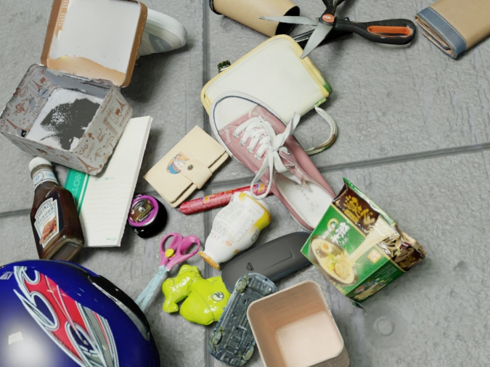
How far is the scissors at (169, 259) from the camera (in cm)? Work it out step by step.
Opposite edges: (195, 236), (136, 303)
Real size parallel to the image plane ≈ 12.3 cm
Size in pixels = √((195 - 136)² + (303 - 236)²) = 89 px
Focal length ≈ 670 px
Distance = focal length × real size / size in pixels = 670 × 12.3 / 89 = 92.6 cm
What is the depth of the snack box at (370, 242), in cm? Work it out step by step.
Opposite edges: (344, 181), (425, 256)
Real size parallel to the image plane ≈ 13.5 cm
Size in pixels = √((425 - 344)² + (256 - 181)²) = 110 px
Distance = focal length × real size / size in pixels = 670 × 13.5 / 110 = 82.2 cm
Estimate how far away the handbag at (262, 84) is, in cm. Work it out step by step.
Opposite edges: (201, 91), (331, 91)
Real size parallel to the image plane ≈ 18.9 cm
Size in pixels = 331 - 201 = 130 px
Distance = focal length × real size / size in pixels = 670 × 18.9 / 130 = 97.4 cm
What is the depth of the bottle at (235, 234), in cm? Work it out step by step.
Opposite edges: (260, 199), (209, 264)
Real size parallel to the image plane ≈ 11.2 cm
Size in pixels = √((260 - 209)² + (264 - 199)²) = 83 px
Distance = focal length × real size / size in pixels = 670 × 11.2 / 83 = 90.4 cm
